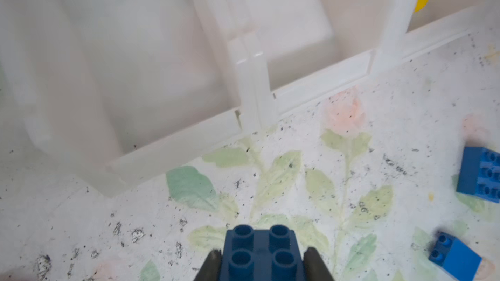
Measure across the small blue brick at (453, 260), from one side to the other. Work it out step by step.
True size ≈ 3.2 cm
Opposite edges: (447, 271), (465, 244)
Size in the image = √((465 − 447)² + (271 − 244)²) = 32 px
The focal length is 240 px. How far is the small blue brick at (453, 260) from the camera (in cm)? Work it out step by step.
Distance from the camera = focal length × true size / size in the image = 240 × 3.2 / 32 = 24.0 cm
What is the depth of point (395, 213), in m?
0.240
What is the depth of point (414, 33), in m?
0.202
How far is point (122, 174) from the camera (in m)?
0.160
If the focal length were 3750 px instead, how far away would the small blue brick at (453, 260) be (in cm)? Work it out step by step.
Distance from the camera = focal length × true size / size in the image = 3750 × 3.2 / 32 = 375.0 cm
